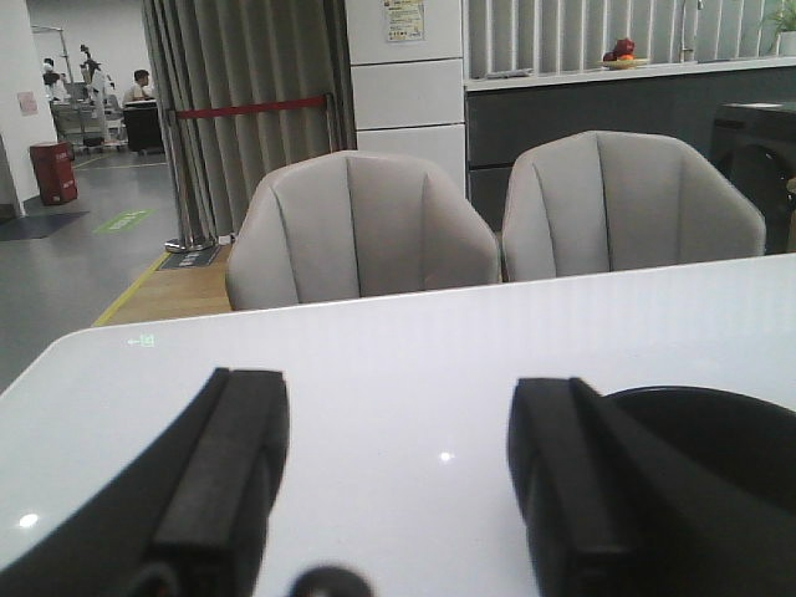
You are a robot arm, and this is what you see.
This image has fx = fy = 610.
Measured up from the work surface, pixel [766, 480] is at 1.8 inches.
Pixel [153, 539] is 10.9 inches above the work surface.
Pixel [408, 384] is 0.0 inches above the work surface.
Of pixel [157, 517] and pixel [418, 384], pixel [418, 384] is lower.
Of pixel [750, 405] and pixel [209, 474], pixel [209, 474] is higher.
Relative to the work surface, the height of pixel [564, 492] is 10.5 inches.
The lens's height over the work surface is 12.9 inches.
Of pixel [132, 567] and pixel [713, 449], pixel [132, 567] is higher.
